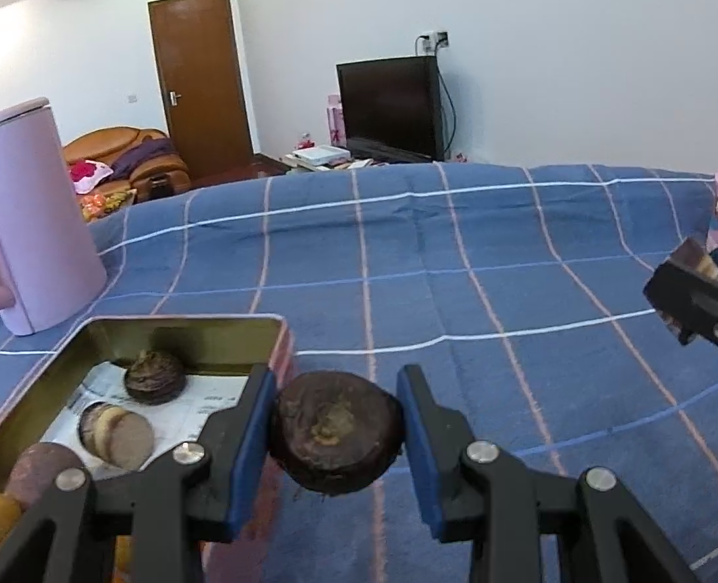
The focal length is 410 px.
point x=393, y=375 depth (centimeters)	23
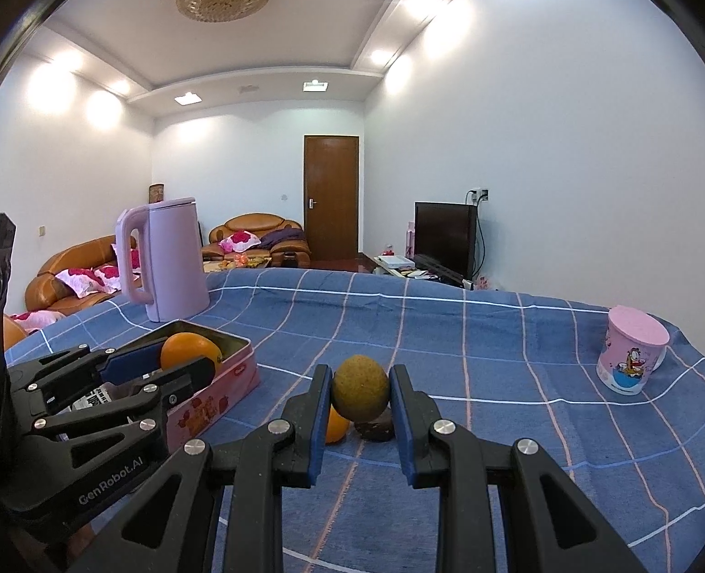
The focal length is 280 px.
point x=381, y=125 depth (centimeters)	325
